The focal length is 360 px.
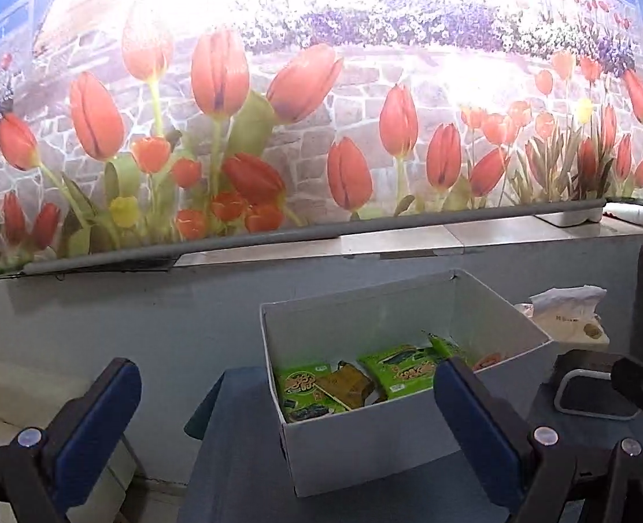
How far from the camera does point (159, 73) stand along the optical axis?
1.301 ft

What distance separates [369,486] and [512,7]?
67.0 cm

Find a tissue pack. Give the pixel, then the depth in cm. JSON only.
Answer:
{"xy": [566, 314], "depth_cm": 39.1}

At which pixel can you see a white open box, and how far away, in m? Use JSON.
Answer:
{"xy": [372, 453], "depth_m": 0.293}

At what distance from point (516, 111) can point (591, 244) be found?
0.990ft

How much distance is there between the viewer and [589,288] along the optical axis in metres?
0.373

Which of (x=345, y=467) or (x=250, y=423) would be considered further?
(x=250, y=423)

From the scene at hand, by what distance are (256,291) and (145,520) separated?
2.664 ft

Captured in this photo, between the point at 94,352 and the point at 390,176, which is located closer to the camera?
the point at 390,176

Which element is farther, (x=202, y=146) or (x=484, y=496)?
(x=202, y=146)

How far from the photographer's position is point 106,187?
45.4 cm

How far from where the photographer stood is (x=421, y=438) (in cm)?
30.3

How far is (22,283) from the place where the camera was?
0.566 meters

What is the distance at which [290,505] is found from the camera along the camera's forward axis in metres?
0.293

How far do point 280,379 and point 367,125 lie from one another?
0.358m

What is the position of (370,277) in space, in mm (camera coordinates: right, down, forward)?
(77, 25, 558)

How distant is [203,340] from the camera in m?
0.601

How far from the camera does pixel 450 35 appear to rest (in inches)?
16.07

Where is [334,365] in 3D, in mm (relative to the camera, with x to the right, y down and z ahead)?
(20, 145, 484)
